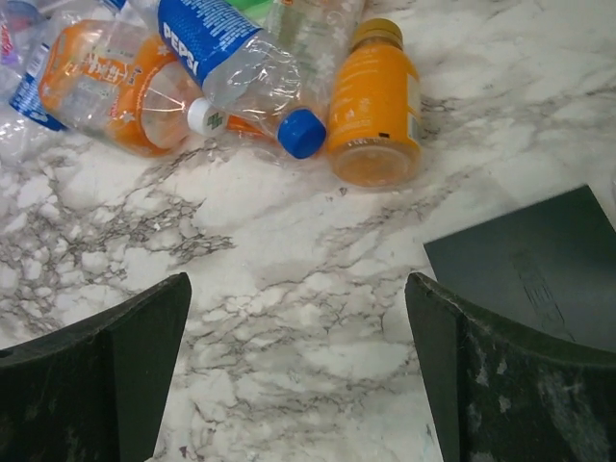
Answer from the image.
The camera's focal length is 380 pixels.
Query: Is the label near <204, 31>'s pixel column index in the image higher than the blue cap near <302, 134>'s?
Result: no
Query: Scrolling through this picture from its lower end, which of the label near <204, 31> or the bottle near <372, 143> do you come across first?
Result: the bottle
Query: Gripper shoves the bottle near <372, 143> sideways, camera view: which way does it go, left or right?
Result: right
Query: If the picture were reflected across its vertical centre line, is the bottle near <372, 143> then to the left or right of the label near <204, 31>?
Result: left
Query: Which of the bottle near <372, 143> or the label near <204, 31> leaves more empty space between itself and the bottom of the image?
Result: the label
